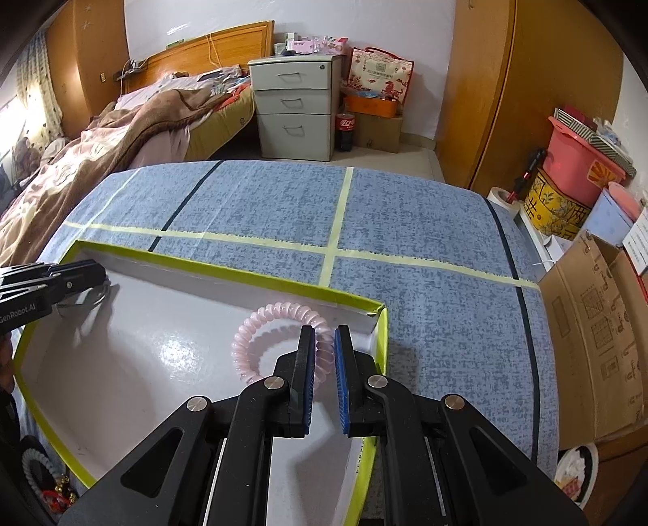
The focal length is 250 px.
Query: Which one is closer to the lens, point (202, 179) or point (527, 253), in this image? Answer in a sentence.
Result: In this photo, of point (202, 179) and point (527, 253), the one closer to the camera is point (527, 253).
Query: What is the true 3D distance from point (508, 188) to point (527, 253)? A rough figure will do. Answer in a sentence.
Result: Between point (508, 188) and point (527, 253), the distance is 79 cm.
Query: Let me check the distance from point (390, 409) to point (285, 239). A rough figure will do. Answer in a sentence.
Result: Taking depth into account, point (390, 409) and point (285, 239) are 14 cm apart.
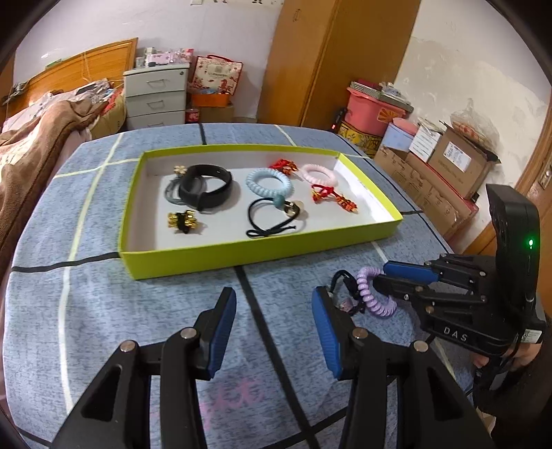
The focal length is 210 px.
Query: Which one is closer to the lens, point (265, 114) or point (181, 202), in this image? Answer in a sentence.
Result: In this photo, of point (265, 114) and point (181, 202), the one closer to the camera is point (181, 202).
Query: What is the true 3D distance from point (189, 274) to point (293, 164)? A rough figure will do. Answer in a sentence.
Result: Between point (189, 274) and point (293, 164), the distance is 18 cm.
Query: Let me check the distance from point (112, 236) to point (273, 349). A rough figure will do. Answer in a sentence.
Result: Taking depth into account, point (112, 236) and point (273, 349) are 17 cm apart.
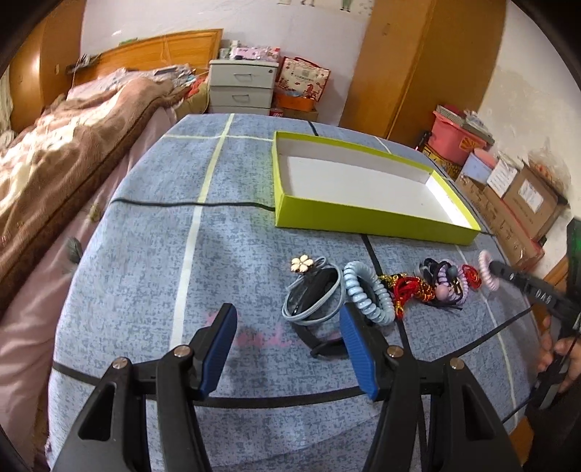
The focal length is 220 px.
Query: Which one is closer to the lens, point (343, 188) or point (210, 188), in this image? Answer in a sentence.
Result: In this photo, of point (343, 188) and point (210, 188), the one closer to the camera is point (210, 188).
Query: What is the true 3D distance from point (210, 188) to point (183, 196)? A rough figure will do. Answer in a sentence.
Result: Between point (210, 188) and point (183, 196), the distance is 3 cm.
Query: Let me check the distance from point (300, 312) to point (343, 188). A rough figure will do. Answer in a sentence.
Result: Taking depth into account, point (300, 312) and point (343, 188) are 17 cm apart.
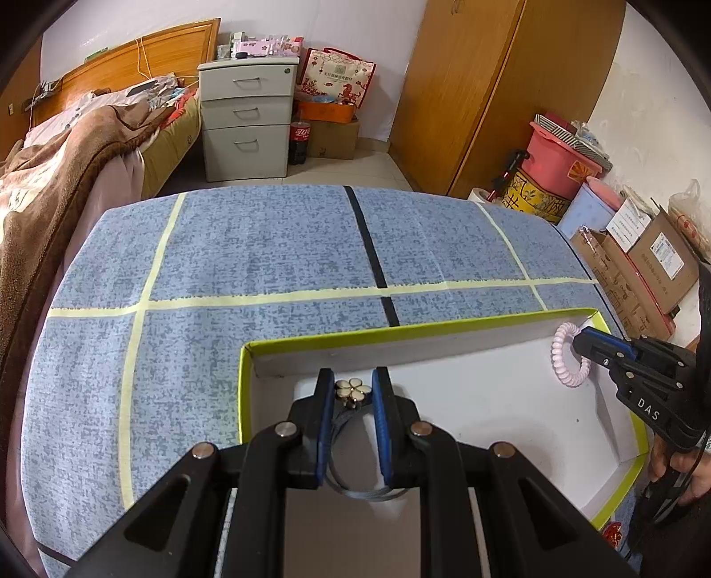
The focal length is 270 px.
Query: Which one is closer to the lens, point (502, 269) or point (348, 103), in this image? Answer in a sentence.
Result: In this photo, of point (502, 269) and point (348, 103), the one closer to the camera is point (502, 269).
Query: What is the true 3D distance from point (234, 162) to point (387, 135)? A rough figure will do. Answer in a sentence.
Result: Between point (234, 162) and point (387, 135), the distance is 96 cm.
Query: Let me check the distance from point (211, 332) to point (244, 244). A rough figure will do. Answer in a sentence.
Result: Taking depth into account, point (211, 332) and point (244, 244) are 7 cm apart.
